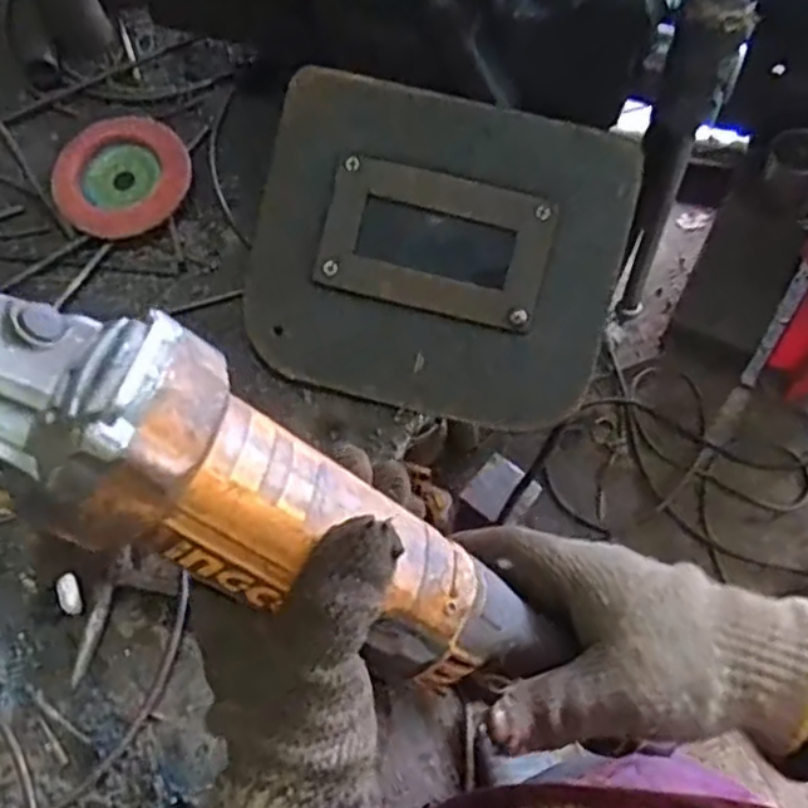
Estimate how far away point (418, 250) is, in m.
0.473
